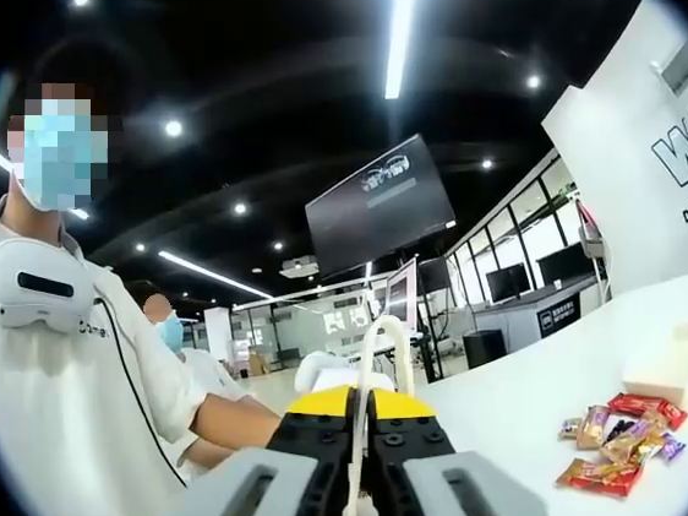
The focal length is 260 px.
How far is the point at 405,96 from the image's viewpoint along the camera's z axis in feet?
6.42

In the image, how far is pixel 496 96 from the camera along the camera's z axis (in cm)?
190.8

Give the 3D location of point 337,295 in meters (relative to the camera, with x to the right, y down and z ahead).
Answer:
(-0.121, 0.680, 4.588)

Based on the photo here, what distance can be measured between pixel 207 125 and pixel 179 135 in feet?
0.96

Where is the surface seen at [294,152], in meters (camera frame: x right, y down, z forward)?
(-0.504, -1.062, 2.415)

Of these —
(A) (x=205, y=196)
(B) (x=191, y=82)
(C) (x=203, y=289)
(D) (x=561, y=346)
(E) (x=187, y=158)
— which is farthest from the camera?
(C) (x=203, y=289)

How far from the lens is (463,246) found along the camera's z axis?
182.92 inches

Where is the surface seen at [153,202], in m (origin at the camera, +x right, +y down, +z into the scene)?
(-2.263, -0.683, 2.402)

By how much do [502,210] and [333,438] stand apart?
4680 mm

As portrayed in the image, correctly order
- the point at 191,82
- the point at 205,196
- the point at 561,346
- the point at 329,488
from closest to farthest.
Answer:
the point at 329,488, the point at 561,346, the point at 191,82, the point at 205,196

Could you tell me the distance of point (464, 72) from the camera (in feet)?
5.54

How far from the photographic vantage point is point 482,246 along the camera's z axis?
14.100 ft

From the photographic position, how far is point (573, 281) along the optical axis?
69.31 inches

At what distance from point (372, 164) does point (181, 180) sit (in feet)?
7.71

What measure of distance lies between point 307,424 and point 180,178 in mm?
2928

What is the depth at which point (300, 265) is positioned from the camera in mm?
4635

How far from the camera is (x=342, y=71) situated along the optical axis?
5.373ft

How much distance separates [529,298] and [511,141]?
2.03 meters

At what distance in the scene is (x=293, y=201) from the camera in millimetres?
3162

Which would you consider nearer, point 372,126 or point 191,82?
point 191,82

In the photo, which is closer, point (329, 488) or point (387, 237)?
point (329, 488)

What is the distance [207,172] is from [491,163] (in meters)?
3.53

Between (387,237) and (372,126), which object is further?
(372,126)
